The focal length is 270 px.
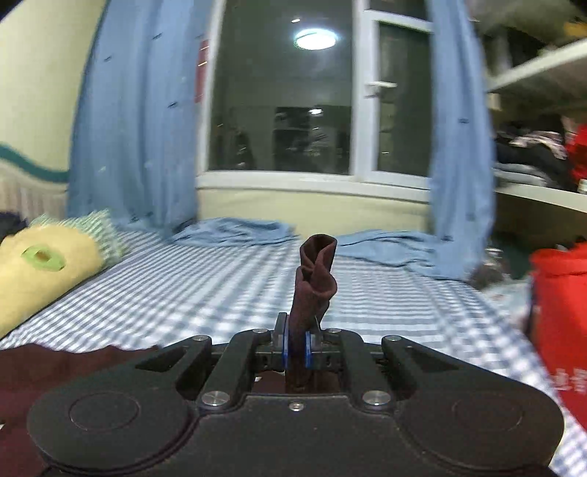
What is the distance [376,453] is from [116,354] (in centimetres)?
53.5

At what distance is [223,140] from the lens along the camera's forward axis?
135.6 cm

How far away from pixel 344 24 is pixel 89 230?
1576mm

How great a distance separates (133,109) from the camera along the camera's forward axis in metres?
1.076

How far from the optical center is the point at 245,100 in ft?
4.238

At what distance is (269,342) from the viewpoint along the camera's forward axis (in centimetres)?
10.3

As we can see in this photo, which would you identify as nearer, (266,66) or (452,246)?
(452,246)

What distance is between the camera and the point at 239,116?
131.6 cm

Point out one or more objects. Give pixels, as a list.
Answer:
- dark window (283, 99)
- red bag (561, 312)

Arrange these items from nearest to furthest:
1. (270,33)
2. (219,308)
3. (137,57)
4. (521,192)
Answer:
1. (219,308)
2. (521,192)
3. (137,57)
4. (270,33)

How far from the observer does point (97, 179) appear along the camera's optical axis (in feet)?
4.103

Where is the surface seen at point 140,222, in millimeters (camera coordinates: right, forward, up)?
(-866, 1322, 167)

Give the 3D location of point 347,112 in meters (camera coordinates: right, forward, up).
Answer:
(0.254, 1.252, 0.717)

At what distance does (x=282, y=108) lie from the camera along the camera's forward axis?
1286 mm

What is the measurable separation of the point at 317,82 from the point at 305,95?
0.100 metres

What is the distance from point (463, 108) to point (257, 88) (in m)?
1.028

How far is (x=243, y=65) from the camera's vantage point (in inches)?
48.65

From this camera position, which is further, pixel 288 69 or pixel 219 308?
pixel 288 69
